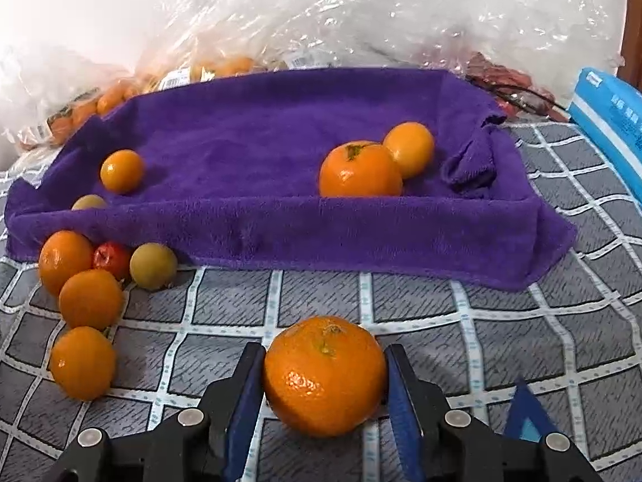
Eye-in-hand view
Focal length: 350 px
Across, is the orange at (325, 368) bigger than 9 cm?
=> nope
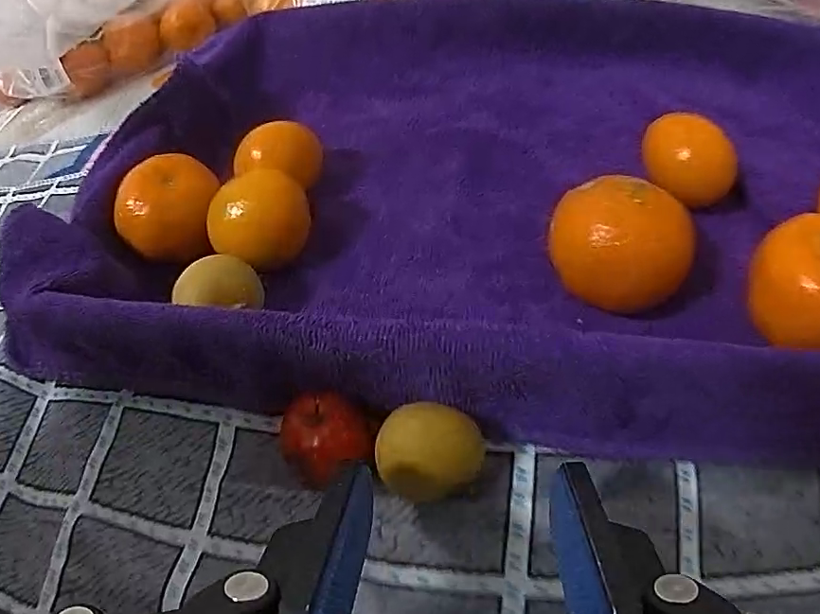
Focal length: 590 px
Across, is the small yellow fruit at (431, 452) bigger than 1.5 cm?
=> yep
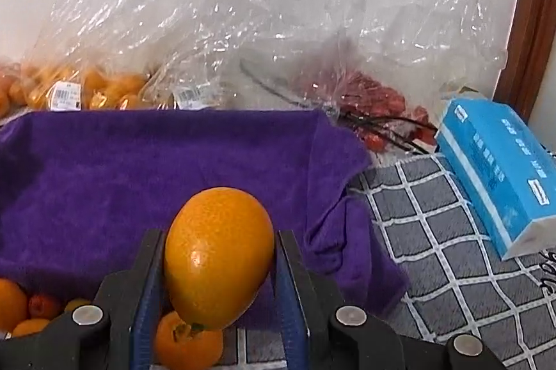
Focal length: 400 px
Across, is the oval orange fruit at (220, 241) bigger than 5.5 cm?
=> nope
